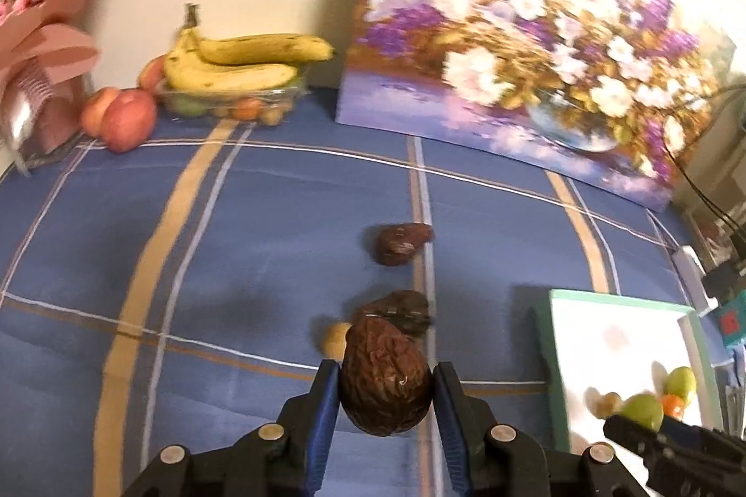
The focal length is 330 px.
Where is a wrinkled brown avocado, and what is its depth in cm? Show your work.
Position in the image: (405, 307)
Endpoints: (371, 302), (431, 319)
Apparent size = √((431 - 371)² + (319 - 302)²) = 62 px
Real size ≈ 4.4 cm
Distance from the camera = focal length · real size / apparent size = 330 · 4.4 / 62 = 23.4 cm
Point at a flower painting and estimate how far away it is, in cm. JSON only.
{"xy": [505, 27], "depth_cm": 28.0}
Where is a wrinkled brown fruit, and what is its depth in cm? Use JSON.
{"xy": [384, 388], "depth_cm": 10.4}
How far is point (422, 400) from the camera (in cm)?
10.8
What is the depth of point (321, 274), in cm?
25.9
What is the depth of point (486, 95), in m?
0.347
